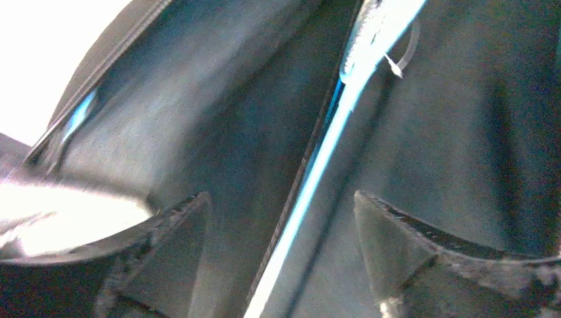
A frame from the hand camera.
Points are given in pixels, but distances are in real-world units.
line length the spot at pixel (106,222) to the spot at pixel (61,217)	0.7 in
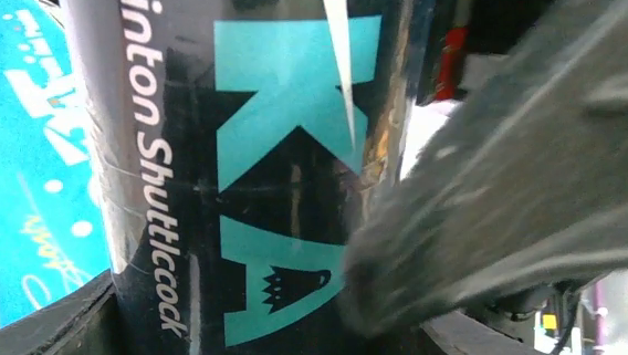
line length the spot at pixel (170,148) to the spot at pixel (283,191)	0.7 in
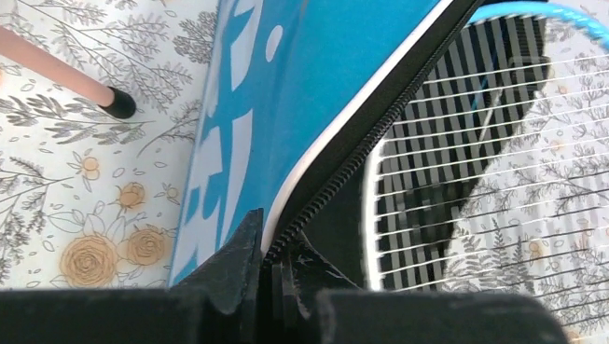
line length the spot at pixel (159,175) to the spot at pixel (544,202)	12.8 in
